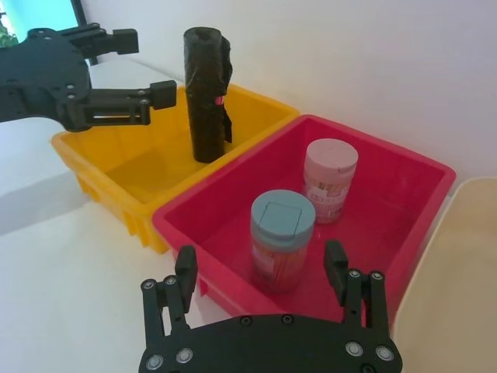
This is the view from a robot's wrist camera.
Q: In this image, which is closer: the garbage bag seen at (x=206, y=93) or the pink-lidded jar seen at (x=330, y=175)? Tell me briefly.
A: Pretty sure it's the pink-lidded jar.
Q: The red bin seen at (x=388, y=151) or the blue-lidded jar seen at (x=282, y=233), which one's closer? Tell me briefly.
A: The blue-lidded jar, I think.
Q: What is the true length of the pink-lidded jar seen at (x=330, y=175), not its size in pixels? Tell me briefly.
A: About 0.078 m, I think.
